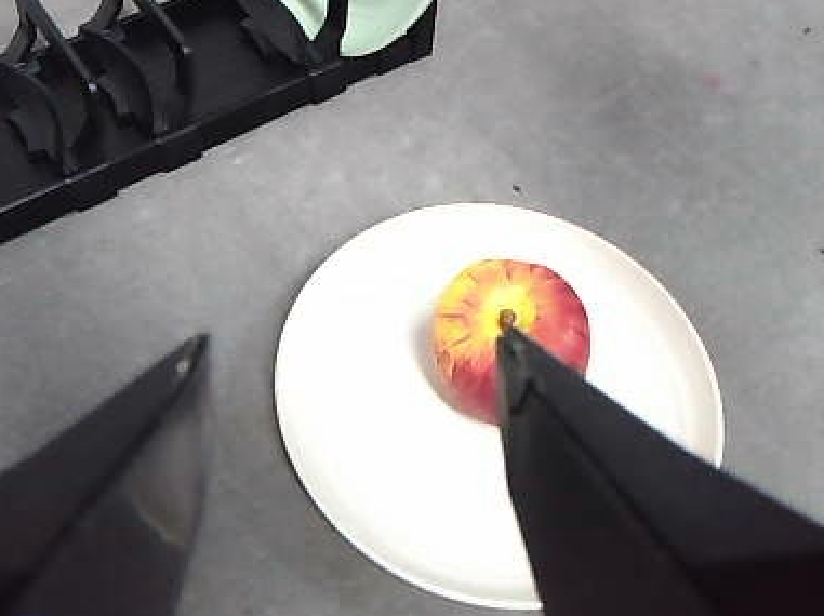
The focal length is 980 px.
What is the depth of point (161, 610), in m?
0.108
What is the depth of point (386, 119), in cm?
59.1
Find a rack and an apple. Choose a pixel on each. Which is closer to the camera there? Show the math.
Rack: at (76, 115), depth ≈ 55.7 cm
Apple: at (496, 295), depth ≈ 44.3 cm
Compare the depths: 44.3 < 55.7
Answer: apple
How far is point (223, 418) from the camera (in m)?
0.464
